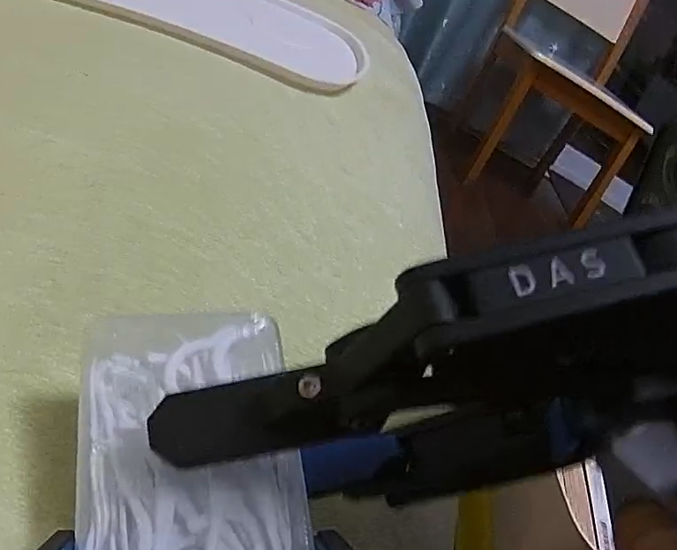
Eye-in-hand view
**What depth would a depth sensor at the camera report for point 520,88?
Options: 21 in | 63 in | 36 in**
63 in

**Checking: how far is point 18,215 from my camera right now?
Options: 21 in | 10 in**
10 in

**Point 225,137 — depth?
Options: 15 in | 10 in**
15 in

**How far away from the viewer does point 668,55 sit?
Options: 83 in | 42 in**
83 in

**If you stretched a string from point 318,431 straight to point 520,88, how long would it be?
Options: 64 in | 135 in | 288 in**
64 in

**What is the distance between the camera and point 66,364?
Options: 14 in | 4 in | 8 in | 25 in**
8 in

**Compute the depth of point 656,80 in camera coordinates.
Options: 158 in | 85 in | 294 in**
85 in

